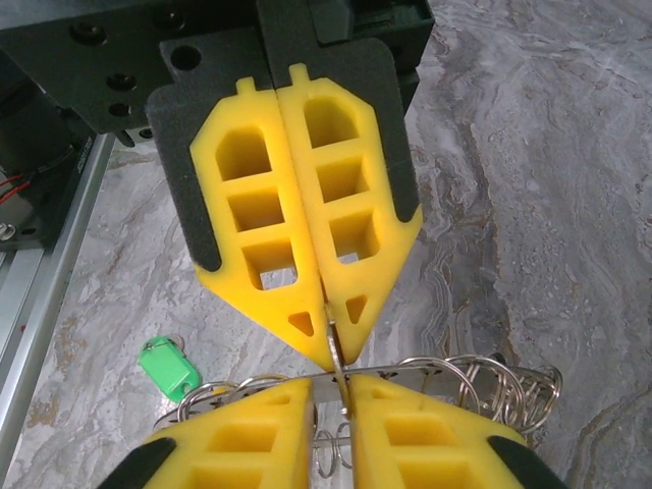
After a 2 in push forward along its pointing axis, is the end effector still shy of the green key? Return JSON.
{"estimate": true}
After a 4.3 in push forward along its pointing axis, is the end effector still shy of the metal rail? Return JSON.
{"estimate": true}
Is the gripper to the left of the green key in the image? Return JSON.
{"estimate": false}
